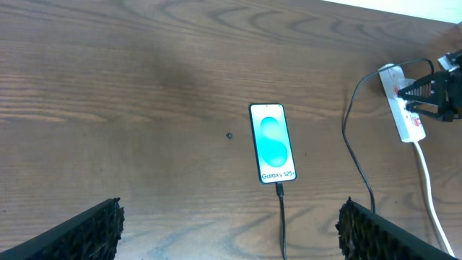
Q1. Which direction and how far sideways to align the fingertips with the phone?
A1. right: 0.075 m

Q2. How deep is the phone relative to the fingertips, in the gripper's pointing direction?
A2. about 0.352 m

